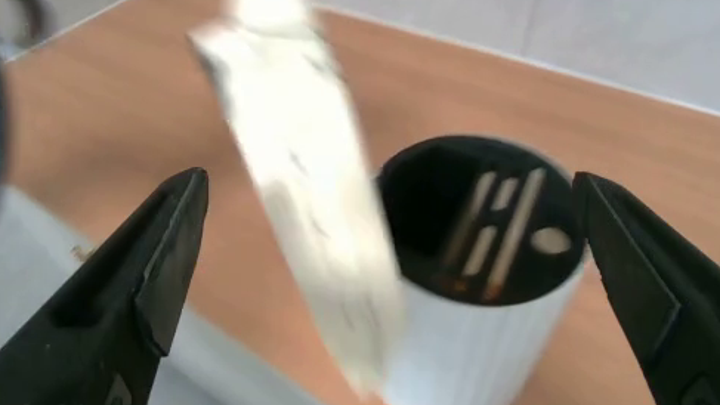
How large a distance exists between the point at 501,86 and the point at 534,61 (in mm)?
60

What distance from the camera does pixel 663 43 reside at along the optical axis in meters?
0.63

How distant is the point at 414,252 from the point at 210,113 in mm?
545

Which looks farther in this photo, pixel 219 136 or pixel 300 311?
pixel 219 136

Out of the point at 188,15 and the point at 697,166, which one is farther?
the point at 188,15

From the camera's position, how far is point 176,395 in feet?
3.97

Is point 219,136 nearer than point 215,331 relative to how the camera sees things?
No

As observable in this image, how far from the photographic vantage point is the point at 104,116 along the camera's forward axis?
2.538 feet

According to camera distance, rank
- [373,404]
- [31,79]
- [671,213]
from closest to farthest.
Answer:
1. [373,404]
2. [671,213]
3. [31,79]

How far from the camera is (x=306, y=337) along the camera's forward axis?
18.94 inches

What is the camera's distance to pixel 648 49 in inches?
25.22

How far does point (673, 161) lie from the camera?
63.0 cm

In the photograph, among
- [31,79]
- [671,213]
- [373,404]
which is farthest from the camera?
[31,79]

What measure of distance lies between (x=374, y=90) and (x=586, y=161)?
0.34 meters

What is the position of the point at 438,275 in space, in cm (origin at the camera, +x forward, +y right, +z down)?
(30.2, 4.8, 4.6)

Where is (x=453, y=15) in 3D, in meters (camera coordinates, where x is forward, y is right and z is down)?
(0.770, 0.149, -0.300)

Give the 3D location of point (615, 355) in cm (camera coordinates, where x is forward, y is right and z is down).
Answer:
(45.3, 24.0, 14.4)

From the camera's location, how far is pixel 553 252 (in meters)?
0.30

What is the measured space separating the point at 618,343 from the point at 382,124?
1.373 feet

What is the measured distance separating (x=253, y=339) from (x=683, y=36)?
63.6cm

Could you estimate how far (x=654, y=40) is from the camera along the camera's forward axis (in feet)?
2.06

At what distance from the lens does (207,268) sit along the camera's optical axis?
21.40 inches

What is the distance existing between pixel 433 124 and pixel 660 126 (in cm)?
31.1
